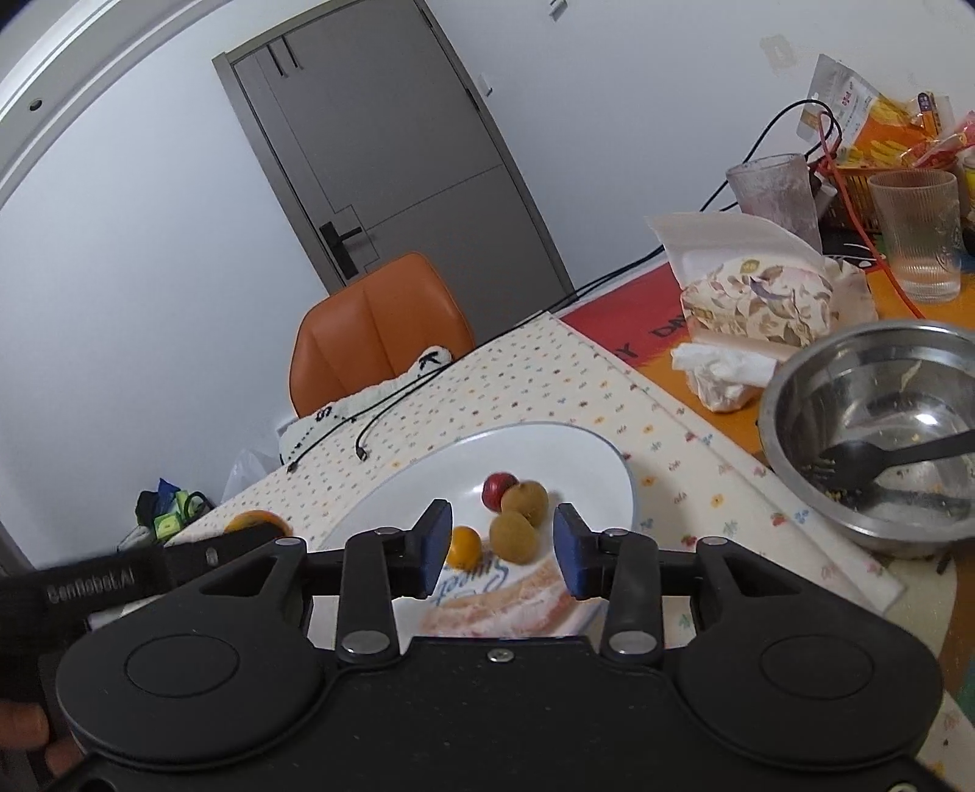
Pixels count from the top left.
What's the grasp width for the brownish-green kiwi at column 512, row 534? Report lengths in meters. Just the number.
0.028
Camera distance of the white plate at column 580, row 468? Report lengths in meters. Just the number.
0.250
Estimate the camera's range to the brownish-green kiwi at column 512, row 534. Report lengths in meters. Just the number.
0.232
